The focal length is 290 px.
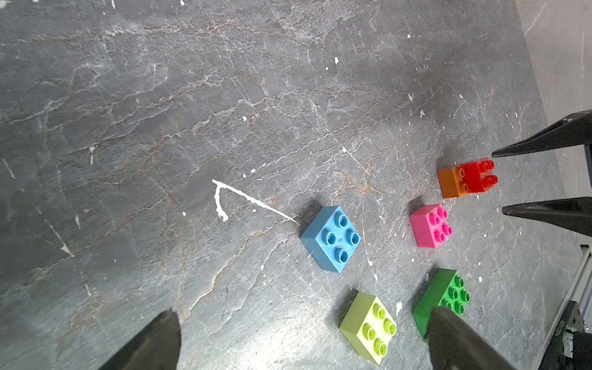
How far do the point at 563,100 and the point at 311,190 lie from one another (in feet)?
2.437

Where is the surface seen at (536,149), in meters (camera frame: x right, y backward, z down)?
(0.213, -0.245, -0.030)

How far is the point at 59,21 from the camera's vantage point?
0.144 m

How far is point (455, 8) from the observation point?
1.347 ft

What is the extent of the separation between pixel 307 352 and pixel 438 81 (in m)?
0.329

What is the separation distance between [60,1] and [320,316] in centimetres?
23.5

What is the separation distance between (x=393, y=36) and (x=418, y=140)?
112 mm

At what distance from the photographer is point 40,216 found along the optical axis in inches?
5.26

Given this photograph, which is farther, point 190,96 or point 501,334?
point 501,334

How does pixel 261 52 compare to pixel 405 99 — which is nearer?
pixel 261 52

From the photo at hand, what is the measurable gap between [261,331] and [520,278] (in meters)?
0.422

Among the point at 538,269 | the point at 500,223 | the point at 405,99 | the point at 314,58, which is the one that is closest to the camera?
the point at 314,58

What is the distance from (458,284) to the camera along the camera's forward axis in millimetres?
281

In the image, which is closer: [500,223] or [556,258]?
[500,223]

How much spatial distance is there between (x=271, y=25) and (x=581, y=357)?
0.627 meters

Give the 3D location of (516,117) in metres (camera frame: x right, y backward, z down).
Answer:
(0.403, -0.501, -0.116)

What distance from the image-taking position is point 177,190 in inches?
6.56

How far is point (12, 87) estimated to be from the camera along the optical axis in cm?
13.2

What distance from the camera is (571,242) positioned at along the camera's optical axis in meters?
0.580

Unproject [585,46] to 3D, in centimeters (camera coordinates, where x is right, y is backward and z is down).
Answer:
(62.0, -57.4, -27.8)

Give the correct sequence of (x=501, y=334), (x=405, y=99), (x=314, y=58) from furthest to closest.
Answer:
(x=501, y=334) > (x=405, y=99) > (x=314, y=58)

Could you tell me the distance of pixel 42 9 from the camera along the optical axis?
140mm

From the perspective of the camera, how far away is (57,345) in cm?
13.3
